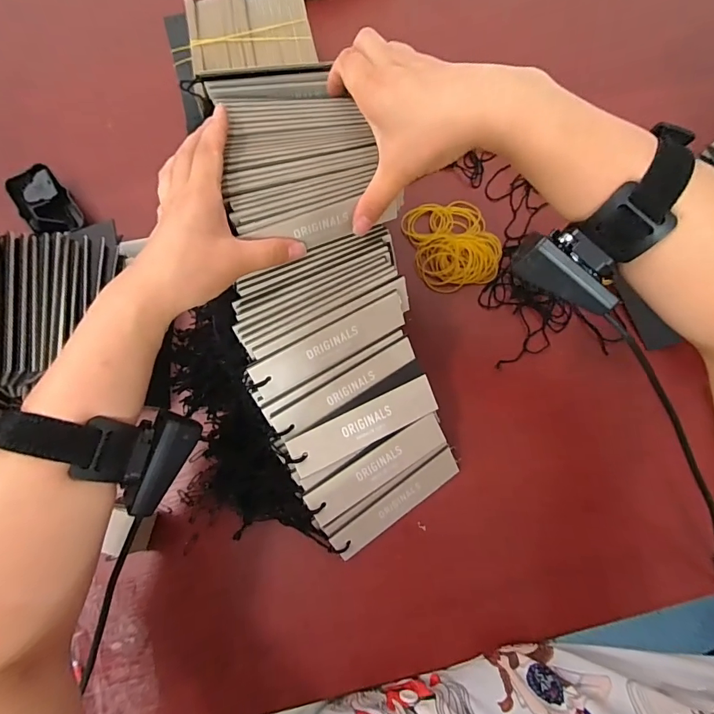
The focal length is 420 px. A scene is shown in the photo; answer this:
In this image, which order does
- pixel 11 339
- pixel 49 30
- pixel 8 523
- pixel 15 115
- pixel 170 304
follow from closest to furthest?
1. pixel 8 523
2. pixel 170 304
3. pixel 11 339
4. pixel 15 115
5. pixel 49 30

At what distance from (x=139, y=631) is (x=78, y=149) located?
1.791 feet

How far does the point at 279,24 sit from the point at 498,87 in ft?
0.827

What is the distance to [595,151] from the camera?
22.4cm

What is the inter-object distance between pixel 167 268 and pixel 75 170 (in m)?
0.378

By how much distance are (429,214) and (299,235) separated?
212mm

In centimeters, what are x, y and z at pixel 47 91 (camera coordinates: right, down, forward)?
(-44.4, -38.2, 60.2)

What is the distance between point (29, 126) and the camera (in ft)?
1.829

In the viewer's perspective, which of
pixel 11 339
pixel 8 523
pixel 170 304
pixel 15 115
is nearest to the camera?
pixel 8 523

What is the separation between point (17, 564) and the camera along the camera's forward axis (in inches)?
8.35

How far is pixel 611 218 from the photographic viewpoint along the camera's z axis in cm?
23.6

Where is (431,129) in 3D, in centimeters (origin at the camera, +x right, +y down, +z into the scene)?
(4.5, -13.6, 25.1)

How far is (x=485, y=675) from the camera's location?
28.7cm

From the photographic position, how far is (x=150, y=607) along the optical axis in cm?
35.2

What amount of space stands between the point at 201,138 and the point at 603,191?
26.2 centimetres

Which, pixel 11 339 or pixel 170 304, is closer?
pixel 170 304

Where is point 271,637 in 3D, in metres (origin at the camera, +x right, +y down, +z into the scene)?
(-0.070, 0.228, 0.341)

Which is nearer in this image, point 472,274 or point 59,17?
point 472,274

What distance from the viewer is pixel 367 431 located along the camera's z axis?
33.8cm

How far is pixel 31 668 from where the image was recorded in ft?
0.697

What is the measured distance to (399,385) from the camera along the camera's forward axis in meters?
0.343

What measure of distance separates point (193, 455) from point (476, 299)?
320 millimetres
